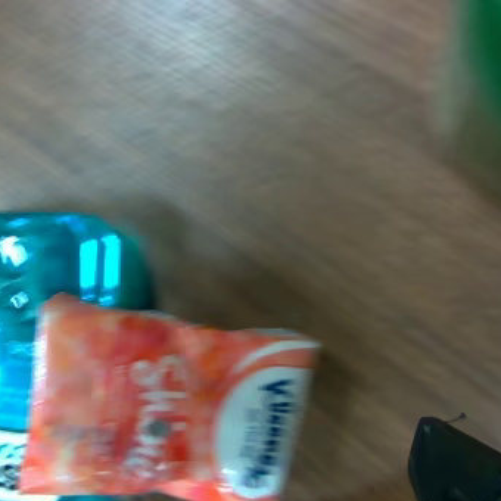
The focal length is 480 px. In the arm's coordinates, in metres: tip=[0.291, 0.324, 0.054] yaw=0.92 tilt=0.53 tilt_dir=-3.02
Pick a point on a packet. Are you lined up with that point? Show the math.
Packet: pixel (167, 397)
Spot straight below the gripper: (219, 398)
Error right in the image ≈ -0.012 m
Error up in the image ≈ 0.000 m
Image right, in the arm's axes = (cos(yaw), sin(yaw)) = (cos(0.92), sin(0.92)) = (0.606, 0.796)
Image up, in the arm's axes = (-sin(yaw), cos(yaw)) = (-0.796, 0.606)
Move = error right · image right + error up · image up = -0.012 · (0.606, 0.796) + 0.000 · (-0.796, 0.606) = (-0.007, -0.010) m
Target = tip + move = (0.291, 0.324) + (-0.007, -0.010) = (0.284, 0.314) m
Distance to move = √((-0.007)² + (-0.010)²) = 0.012 m
Lined up (within 0.02 m)? 0.012 < 0.02, so yes
